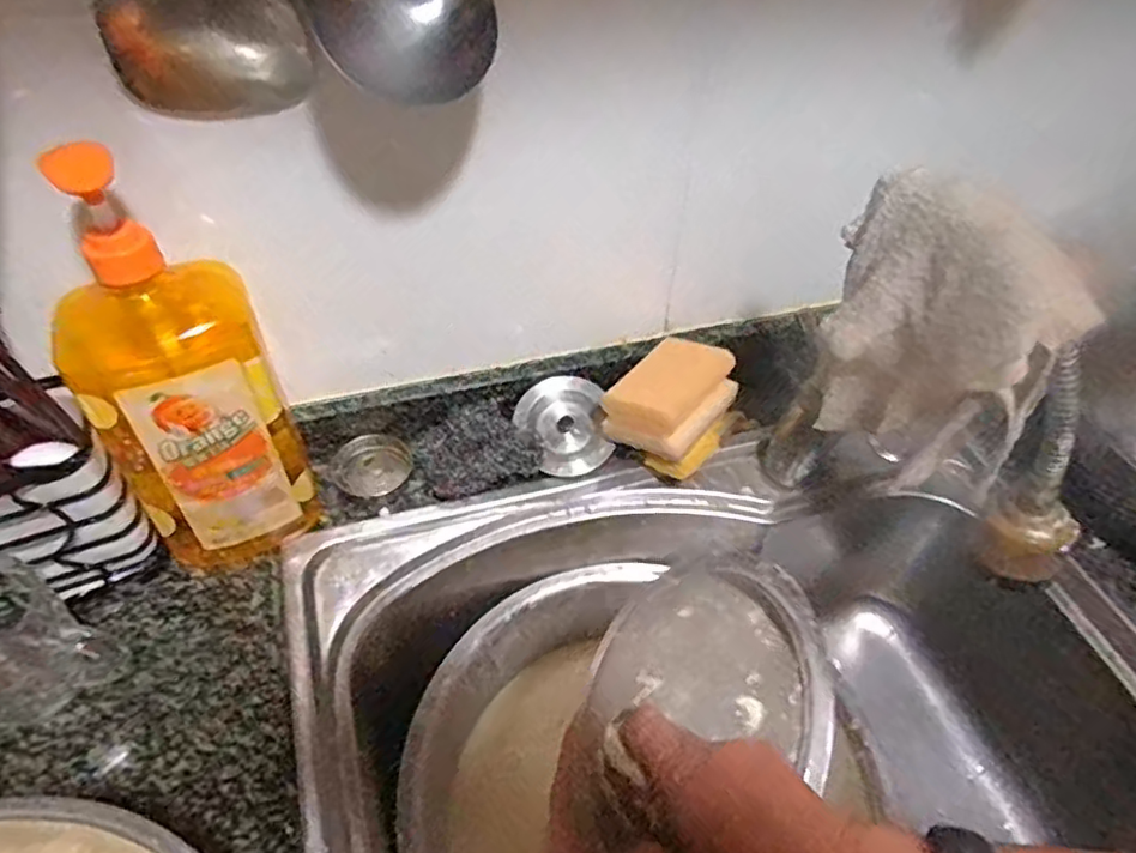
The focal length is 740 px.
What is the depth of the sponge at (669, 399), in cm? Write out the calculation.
Edges: (715, 345), (625, 444)
Real span ~ 10.3 cm
Apparent span = sqrt((715 - 625)**2 + (444 - 345)**2) = 134 px
Depth = focal length * real span / apparent span = 740 * 10.3 / 134 = 56.9 cm
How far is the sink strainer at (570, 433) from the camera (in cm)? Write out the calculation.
Edges: (563, 375), (563, 478)
Real span ~ 8.3 cm
Apparent span = 478 - 375 = 103 px
Depth = focal length * real span / apparent span = 740 * 8.3 / 103 = 59.6 cm
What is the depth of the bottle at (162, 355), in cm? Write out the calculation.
Edges: (58, 144), (263, 554)
Real span ~ 27.9 cm
Apparent span = sqrt((263 - 58)**2 + (554 - 144)**2) = 458 px
Depth = focal length * real span / apparent span = 740 * 27.9 / 458 = 45.1 cm
